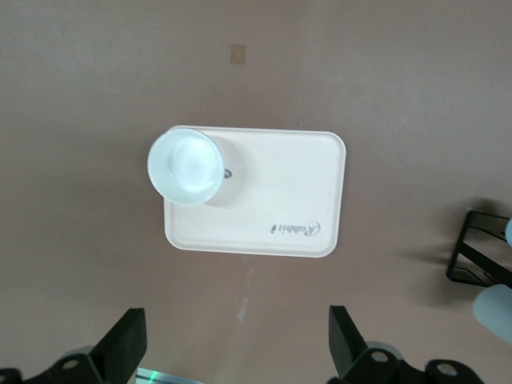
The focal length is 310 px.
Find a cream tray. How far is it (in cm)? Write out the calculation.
Location: (280, 200)
Edges: (251, 253), (257, 129)
Size in pixels = √((257 − 251)² + (253 − 129)²) = 124 px
Physical size ≈ 22.1 cm
Depth = focal length × physical size ÷ size in pixels = 310 × 22.1 ÷ 124 = 55.2 cm
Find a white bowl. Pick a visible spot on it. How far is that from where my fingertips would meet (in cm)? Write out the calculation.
Where the fingertips would meet: pixel (239, 312), depth ≈ 16.4 cm
White bowl: pixel (185, 166), depth ≈ 51.9 cm
Ahead = object depth − fingertip depth = 51.9 − 16.4 = 35.5 cm
Right of the fingertips ≈ -11.2 cm
Down from the fingertips ≈ -11.0 cm
Total distance = √(ahead² + right² + down²) = √(35.5² + (-11.2)² + (-11.0)²) = 38.8 cm
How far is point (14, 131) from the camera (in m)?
0.541
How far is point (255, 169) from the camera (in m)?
0.532
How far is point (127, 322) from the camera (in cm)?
13.3
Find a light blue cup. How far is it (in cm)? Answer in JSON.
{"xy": [495, 307], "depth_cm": 45.2}
